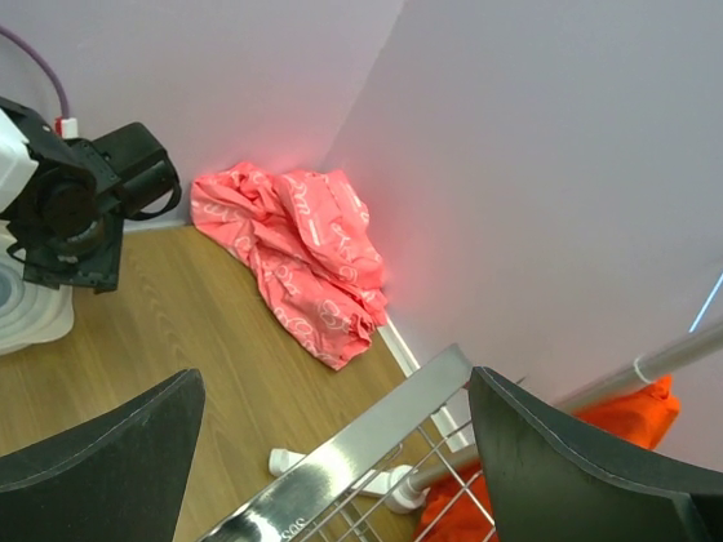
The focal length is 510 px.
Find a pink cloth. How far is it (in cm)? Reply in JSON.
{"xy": [295, 226], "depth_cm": 73.5}
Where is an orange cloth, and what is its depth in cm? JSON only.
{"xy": [642, 416], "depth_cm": 42.0}
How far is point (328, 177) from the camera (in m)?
0.755
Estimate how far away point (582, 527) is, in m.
0.074
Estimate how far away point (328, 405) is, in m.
0.702
